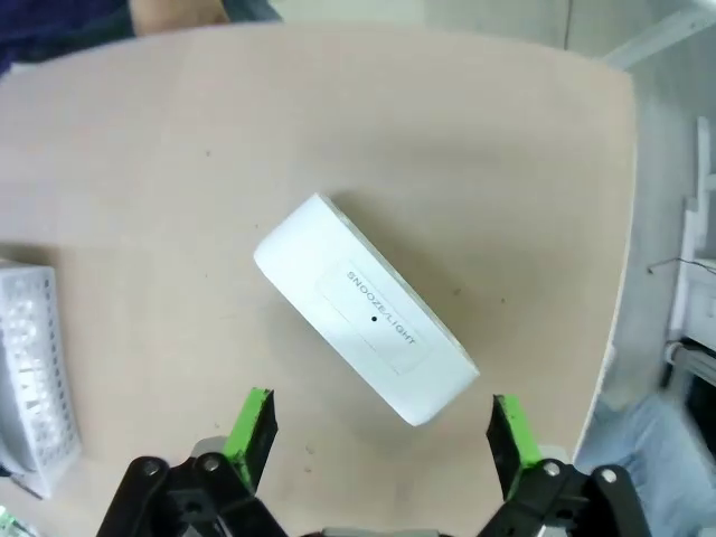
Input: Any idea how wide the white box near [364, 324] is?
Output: I'd say 5 cm.
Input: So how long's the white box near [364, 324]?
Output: Roughly 12 cm at its longest.
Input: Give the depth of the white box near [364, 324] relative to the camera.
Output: 19 cm.
